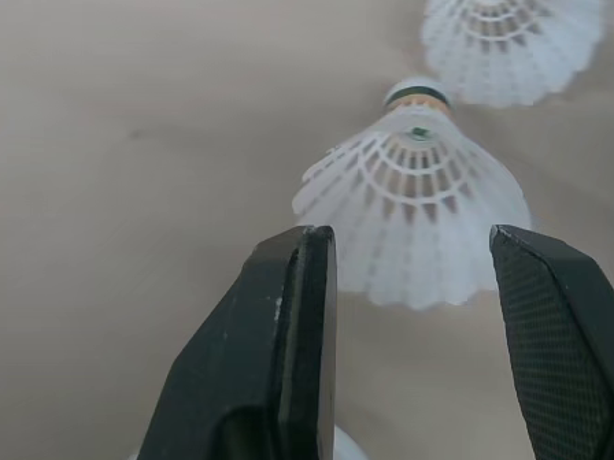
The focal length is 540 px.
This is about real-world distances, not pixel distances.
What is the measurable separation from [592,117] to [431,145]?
0.07 meters

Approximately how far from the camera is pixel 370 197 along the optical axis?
0.18 metres

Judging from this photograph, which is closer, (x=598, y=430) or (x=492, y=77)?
(x=598, y=430)

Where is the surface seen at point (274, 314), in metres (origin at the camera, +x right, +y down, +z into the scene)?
(-0.004, 0.010, 0.067)

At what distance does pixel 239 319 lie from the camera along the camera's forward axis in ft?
0.22

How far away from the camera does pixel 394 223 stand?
17.8 centimetres

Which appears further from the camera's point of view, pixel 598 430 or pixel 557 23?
pixel 557 23

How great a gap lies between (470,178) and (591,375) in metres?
0.12

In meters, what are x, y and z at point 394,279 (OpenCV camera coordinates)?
(0.028, 0.016, 0.170)

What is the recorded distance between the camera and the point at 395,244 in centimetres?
17.5

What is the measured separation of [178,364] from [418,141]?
13.8cm

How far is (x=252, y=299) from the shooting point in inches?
2.74

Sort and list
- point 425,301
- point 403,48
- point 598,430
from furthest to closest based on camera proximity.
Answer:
point 403,48 > point 425,301 > point 598,430

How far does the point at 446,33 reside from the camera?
220 millimetres

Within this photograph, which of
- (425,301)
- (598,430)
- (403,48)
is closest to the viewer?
(598,430)

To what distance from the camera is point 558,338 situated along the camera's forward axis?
0.07 metres

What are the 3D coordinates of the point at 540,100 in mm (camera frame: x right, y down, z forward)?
(94, -52, 205)

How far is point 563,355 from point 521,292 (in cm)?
1.8

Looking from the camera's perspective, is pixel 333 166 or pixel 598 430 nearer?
pixel 598 430

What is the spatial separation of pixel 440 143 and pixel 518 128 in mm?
42

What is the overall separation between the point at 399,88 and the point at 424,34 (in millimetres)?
45

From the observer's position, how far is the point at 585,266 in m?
0.07

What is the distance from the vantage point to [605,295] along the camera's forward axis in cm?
6.7
